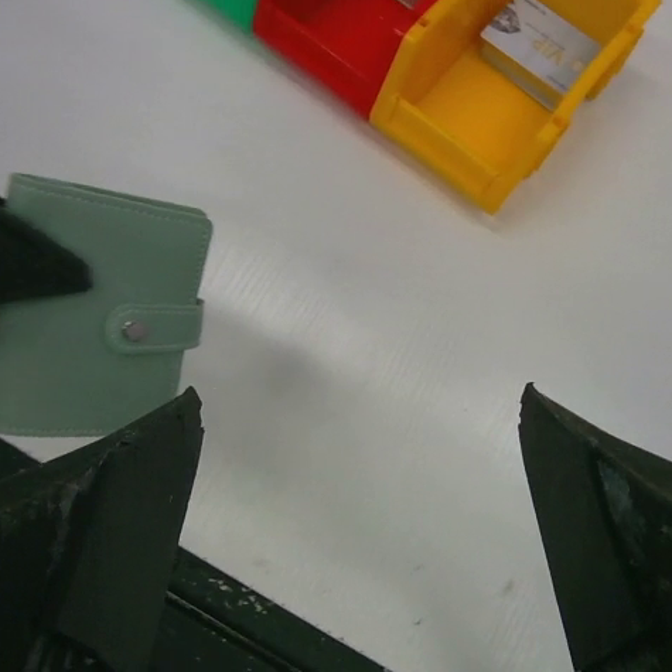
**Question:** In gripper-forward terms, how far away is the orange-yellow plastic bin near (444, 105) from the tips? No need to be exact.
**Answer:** about 35 cm

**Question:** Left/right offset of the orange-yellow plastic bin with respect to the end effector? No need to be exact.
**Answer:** right: 6 cm

